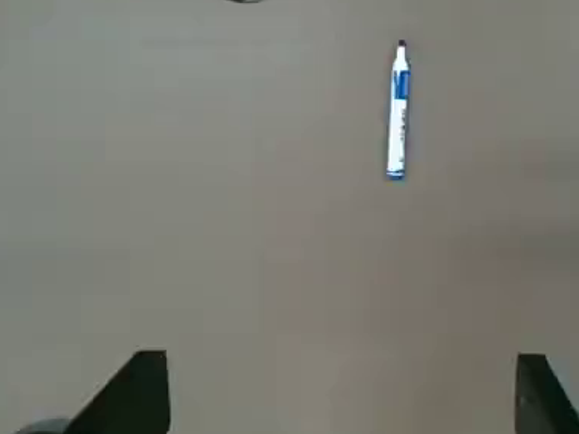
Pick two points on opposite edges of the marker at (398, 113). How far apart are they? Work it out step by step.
Physical span: about 13.7 cm
Endpoints: (395, 179), (402, 40)
Span in the image = sqrt((402 - 395)^2 + (179 - 40)^2) = 139 px
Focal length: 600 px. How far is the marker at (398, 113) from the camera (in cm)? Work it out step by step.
Distance from the camera = focal length * physical span / span in the image = 600 * 13.7 / 139 = 59.1 cm
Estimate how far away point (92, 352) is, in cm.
64.7
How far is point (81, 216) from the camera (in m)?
0.629
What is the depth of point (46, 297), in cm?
64.3
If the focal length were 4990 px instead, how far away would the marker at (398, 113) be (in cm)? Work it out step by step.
Distance from the camera = focal length * physical span / span in the image = 4990 * 13.7 / 139 = 491.8 cm
